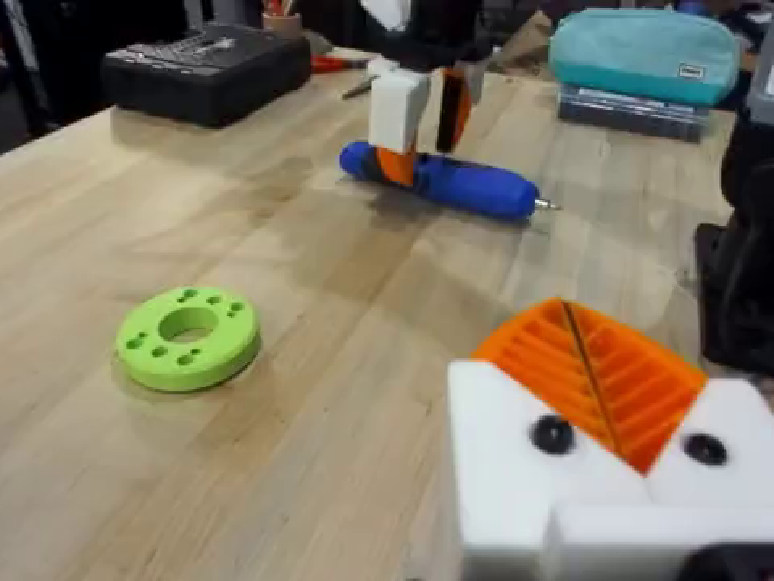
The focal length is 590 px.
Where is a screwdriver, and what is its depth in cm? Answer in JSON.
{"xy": [487, 191], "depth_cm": 54.5}
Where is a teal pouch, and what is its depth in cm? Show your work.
Location: (660, 55)
Edges: (553, 36), (737, 67)
Size in the image = √((737 − 553)² + (67 − 36)²) = 187 px
Real size ≈ 23.2 cm
Depth = focal length × real size ÷ size in the image = 590 × 23.2 ÷ 187 = 73.2 cm
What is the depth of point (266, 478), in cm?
32.7
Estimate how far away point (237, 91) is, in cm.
71.1
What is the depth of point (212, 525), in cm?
30.3
